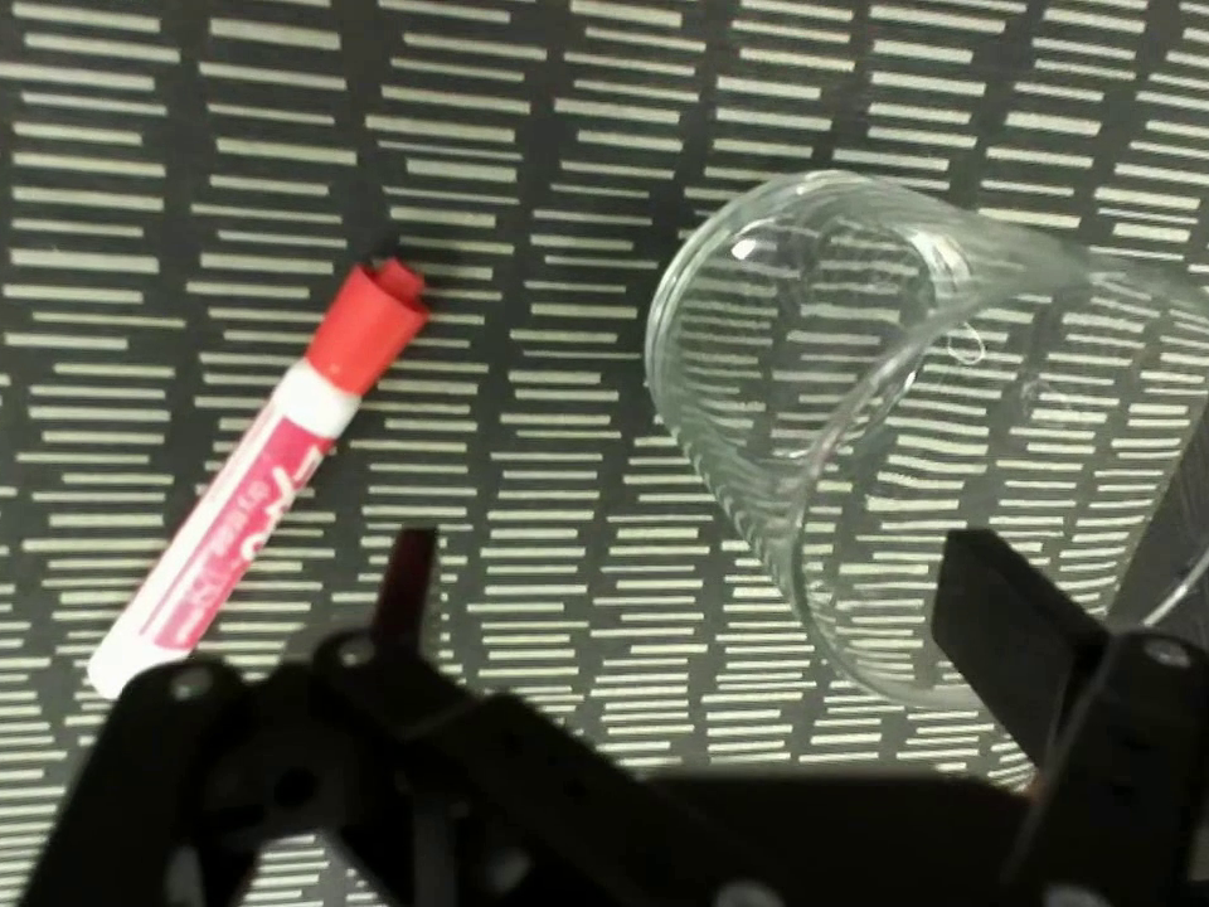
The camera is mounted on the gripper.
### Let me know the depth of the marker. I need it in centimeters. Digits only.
20.0

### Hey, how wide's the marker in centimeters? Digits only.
1.7

